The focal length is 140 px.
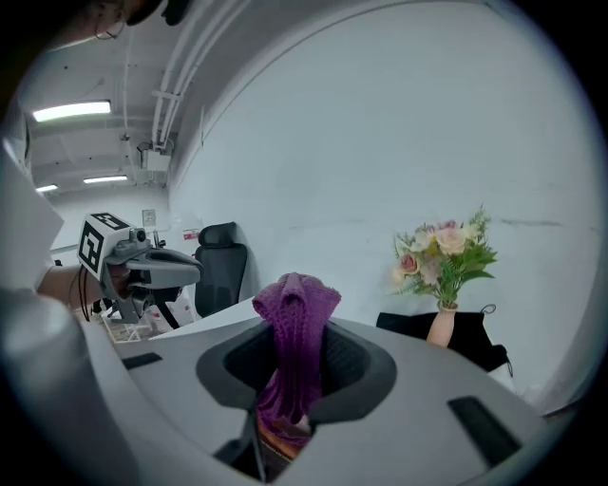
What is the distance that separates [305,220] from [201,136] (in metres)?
1.743

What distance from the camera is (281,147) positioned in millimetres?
588

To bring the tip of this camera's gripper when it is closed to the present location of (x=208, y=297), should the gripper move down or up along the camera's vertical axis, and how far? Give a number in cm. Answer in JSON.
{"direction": "down", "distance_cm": 31.9}

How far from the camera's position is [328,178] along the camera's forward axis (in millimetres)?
484

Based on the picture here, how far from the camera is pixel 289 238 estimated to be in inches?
25.00

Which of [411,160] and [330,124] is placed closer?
[411,160]

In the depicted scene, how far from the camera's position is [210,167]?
1.091m

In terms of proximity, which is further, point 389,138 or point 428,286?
point 389,138

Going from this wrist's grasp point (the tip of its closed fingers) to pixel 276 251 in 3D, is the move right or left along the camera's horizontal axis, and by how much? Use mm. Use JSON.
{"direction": "left", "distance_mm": 119}

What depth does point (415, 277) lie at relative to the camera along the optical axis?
20.7cm

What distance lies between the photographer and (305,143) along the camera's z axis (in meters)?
0.515

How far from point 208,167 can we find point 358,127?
1.347 m

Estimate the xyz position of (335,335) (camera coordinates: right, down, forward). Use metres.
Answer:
(0.019, 0.054, 0.074)

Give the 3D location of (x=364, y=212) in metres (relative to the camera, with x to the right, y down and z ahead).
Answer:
(0.195, -0.100, 0.427)

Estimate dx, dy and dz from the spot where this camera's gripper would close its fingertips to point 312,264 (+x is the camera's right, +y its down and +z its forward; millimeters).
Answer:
(45, 31, 473)

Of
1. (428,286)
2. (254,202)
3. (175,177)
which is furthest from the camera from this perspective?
(175,177)

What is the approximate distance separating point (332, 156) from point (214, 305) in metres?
1.077

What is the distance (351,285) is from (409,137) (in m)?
0.514

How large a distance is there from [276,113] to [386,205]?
2.286ft

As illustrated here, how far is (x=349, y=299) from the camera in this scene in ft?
1.634

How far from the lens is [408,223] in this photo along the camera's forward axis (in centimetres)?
35.4

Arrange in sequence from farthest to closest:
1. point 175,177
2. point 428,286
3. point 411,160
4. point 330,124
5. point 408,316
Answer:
1. point 175,177
2. point 330,124
3. point 408,316
4. point 411,160
5. point 428,286

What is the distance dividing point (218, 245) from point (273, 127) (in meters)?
0.790

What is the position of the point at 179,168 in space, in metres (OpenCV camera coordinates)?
(-2.266, -1.383, 1.967)

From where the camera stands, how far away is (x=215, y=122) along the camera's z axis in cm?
100.2

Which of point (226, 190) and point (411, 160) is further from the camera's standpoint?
point (226, 190)

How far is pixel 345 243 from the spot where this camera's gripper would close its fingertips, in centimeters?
40.9
